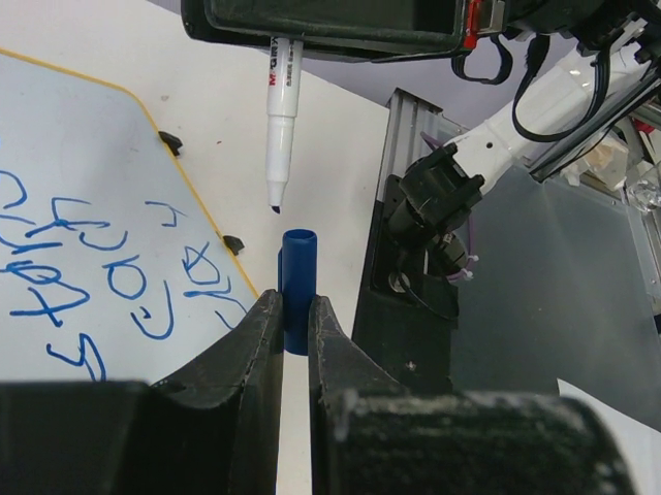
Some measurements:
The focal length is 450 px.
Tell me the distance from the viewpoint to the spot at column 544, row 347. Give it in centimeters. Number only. 61.9
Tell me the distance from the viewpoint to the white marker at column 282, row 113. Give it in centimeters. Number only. 13.7
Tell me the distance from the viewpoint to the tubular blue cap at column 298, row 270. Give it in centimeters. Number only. 13.7
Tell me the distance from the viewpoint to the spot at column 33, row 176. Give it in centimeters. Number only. 33.8
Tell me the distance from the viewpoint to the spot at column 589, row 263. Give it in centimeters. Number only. 75.1
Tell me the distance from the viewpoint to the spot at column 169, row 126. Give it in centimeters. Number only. 57.2
